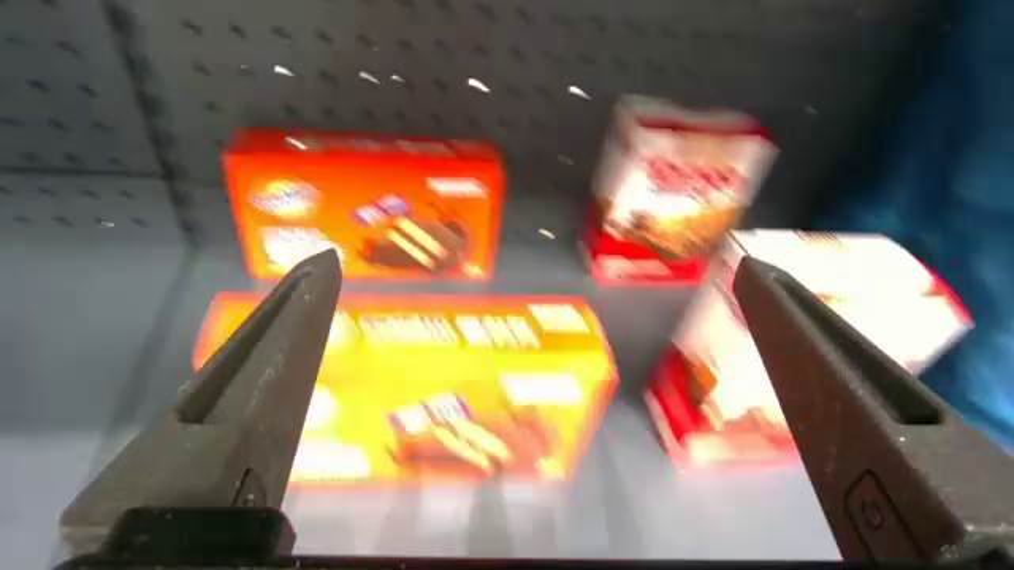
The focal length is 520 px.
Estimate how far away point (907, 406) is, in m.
0.080
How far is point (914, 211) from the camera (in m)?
0.399
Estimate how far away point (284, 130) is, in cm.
37.7
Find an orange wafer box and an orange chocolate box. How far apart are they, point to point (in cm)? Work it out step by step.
Orange wafer box: pixel (392, 198), depth ≈ 38.2 cm
Orange chocolate box: pixel (463, 393), depth ≈ 25.3 cm
Difference across the image ≈ 13.3 cm
Depth difference = 38.2 − 25.3 = 12.9 cm
Distance = √(difference across the image² + depth difference²) = √(13.3² + 12.9²) = 18.5 cm
